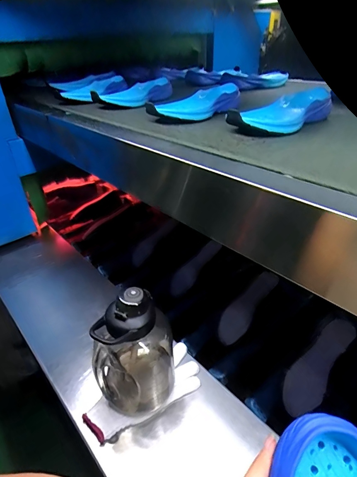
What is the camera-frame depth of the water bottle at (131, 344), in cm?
49.0
